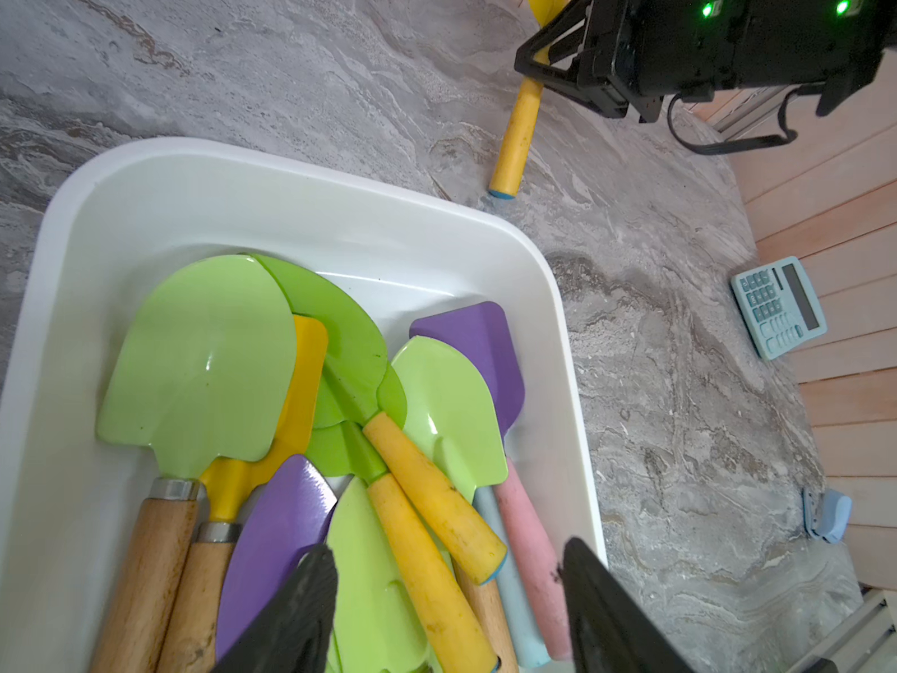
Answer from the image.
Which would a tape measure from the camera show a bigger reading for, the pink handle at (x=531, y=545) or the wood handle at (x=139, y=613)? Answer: the pink handle
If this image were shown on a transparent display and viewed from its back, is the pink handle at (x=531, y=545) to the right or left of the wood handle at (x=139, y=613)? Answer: left
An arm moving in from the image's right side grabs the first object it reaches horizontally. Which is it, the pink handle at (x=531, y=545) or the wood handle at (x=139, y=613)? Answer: the pink handle
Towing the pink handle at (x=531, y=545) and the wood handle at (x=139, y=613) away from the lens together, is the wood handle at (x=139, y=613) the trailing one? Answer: yes
